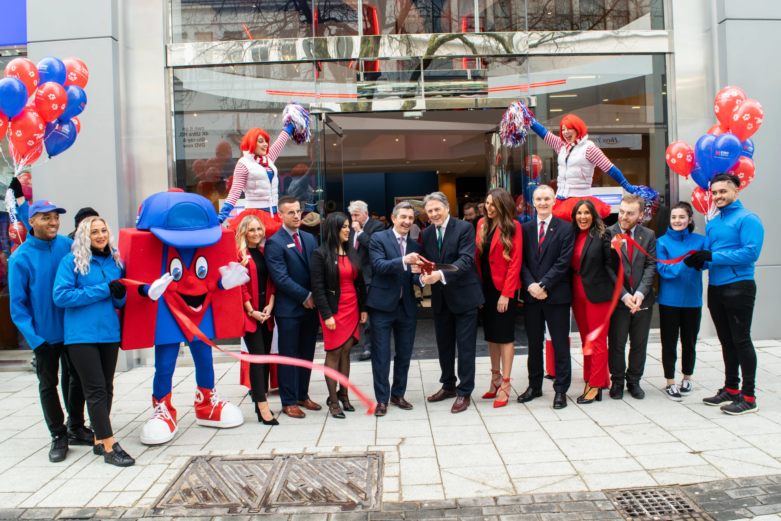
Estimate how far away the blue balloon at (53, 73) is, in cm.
465.6
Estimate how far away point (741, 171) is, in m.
5.172
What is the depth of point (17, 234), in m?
4.312
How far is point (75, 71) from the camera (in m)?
5.137
